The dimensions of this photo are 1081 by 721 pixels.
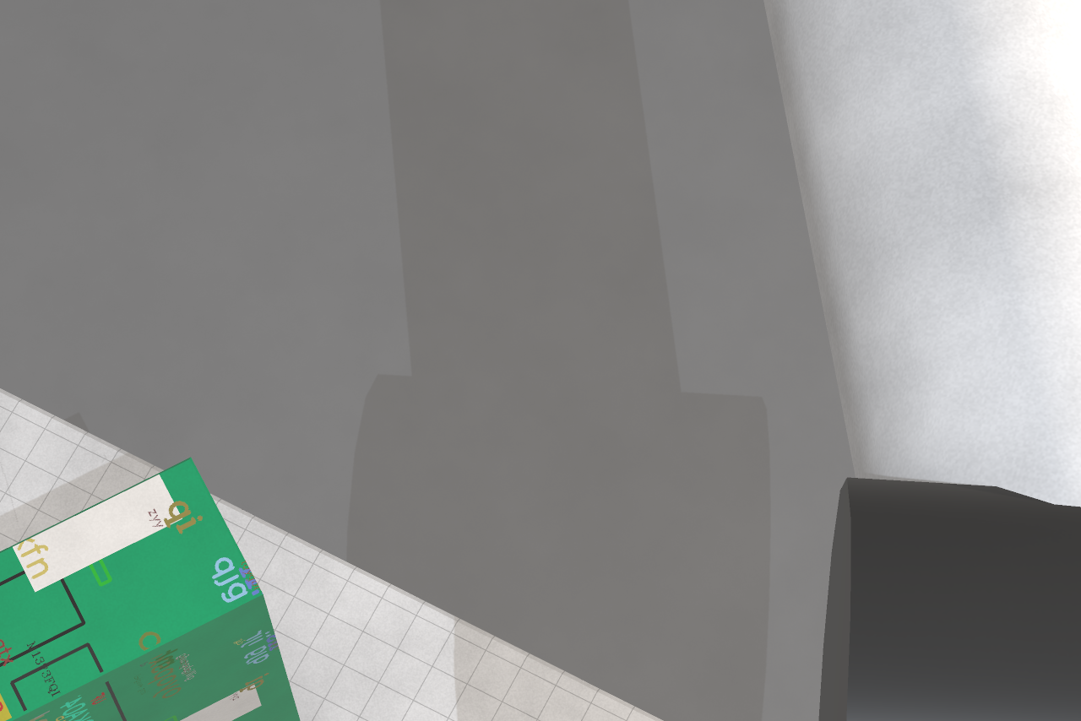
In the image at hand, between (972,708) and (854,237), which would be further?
(854,237)

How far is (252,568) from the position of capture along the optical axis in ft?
4.260

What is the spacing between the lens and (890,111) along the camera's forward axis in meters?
0.678

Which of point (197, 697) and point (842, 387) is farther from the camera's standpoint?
point (197, 697)

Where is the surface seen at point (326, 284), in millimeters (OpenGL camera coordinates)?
(-127, 45, -2023)

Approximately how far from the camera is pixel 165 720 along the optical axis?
45.45 inches

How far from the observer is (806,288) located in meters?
2.017

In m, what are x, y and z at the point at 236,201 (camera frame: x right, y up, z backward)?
(-0.182, 0.095, -2.044)

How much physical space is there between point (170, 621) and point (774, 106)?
1.034 metres

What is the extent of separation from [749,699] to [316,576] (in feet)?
2.193

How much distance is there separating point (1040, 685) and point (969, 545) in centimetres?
3.0

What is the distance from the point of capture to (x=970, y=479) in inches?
24.71

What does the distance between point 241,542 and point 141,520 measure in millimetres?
202

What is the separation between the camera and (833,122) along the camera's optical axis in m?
0.692

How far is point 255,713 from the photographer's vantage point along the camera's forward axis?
1198 mm

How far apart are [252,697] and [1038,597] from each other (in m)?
0.622

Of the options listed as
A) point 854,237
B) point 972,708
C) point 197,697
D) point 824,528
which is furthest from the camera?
point 824,528

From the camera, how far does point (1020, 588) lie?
23.32 inches

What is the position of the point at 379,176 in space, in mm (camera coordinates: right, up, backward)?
(-97, 111, -2049)

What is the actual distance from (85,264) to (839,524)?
4.681ft

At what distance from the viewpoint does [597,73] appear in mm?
2072

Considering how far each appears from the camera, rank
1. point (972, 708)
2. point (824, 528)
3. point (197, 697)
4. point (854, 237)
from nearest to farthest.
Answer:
point (972, 708) → point (854, 237) → point (197, 697) → point (824, 528)

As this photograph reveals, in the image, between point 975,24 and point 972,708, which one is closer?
point 972,708
